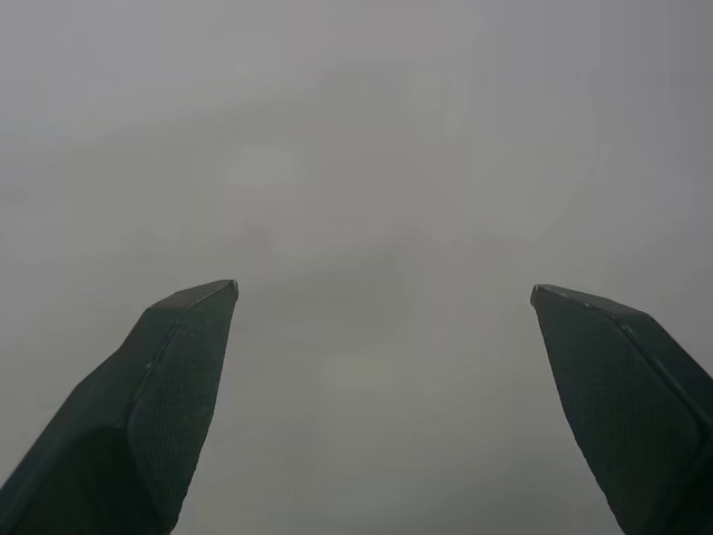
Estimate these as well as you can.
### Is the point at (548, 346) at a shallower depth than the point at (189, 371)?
no

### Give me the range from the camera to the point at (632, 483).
67 millimetres

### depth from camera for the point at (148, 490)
60 millimetres

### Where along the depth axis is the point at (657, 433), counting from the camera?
62 millimetres

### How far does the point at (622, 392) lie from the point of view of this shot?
69 millimetres

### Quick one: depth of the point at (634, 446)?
66 millimetres

